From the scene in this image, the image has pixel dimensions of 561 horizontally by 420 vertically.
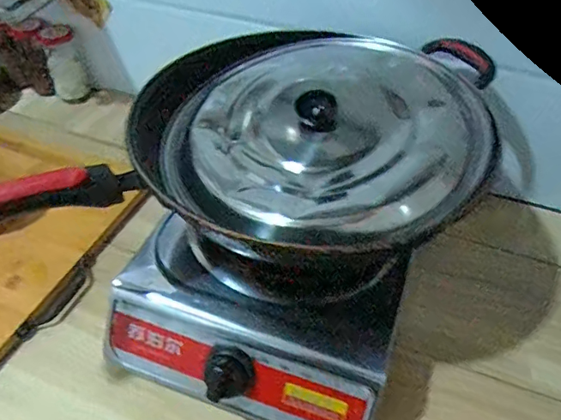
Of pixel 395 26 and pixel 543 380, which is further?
pixel 395 26

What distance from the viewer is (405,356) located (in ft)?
1.746

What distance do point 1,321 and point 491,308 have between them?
578 mm

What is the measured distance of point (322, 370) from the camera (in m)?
0.450

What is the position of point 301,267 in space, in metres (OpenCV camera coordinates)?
(0.021, 0.057, 0.481)

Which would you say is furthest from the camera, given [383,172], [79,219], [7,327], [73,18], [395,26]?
[395,26]

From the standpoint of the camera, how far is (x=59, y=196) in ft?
1.267

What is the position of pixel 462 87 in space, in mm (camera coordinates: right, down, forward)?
(195, -132, 524)

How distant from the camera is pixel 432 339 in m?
0.548

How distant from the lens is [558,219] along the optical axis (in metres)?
0.681

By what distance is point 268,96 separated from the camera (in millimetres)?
524

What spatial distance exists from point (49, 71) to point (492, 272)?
2.580 feet

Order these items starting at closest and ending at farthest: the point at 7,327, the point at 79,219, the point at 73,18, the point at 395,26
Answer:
the point at 7,327, the point at 79,219, the point at 73,18, the point at 395,26

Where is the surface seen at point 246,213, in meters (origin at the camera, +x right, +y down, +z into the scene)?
(-0.030, 0.003, 0.440)

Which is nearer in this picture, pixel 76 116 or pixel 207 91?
pixel 207 91

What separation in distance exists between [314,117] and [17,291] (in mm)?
413

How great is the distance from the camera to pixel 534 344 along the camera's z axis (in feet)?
1.855

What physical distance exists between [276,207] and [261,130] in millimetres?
99

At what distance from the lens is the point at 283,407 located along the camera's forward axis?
0.456 m

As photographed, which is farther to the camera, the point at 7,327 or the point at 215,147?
the point at 7,327

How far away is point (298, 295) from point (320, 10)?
710mm

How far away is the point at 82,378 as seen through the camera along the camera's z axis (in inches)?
22.02

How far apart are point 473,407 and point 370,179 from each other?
0.890ft
